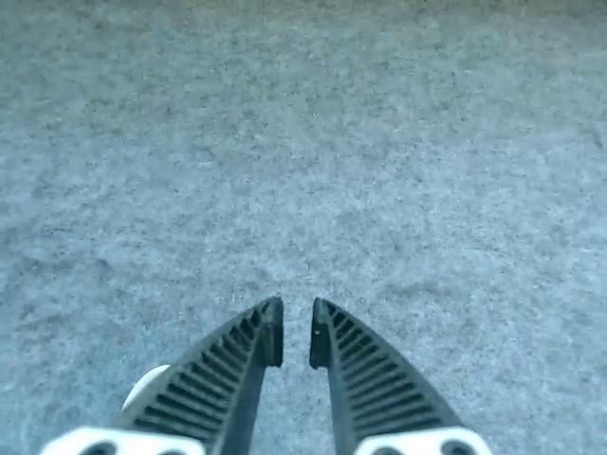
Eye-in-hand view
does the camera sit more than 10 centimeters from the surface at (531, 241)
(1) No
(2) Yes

2

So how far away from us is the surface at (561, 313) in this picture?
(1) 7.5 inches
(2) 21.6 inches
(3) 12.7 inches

1

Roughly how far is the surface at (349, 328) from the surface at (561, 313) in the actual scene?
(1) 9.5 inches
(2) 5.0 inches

2

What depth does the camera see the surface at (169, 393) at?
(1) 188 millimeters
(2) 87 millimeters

2

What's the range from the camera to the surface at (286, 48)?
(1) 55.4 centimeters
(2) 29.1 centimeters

2

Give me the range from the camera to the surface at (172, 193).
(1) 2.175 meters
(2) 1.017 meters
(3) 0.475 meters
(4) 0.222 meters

4

